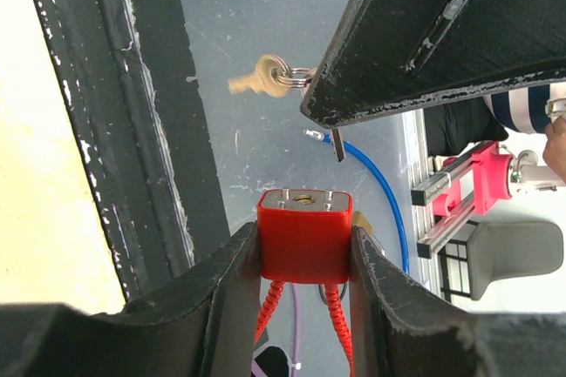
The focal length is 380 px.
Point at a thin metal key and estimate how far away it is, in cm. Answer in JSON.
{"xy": [259, 81], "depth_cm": 41.5}
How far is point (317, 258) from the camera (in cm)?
13.0
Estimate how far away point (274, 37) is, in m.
0.43
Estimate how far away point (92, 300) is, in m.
0.30
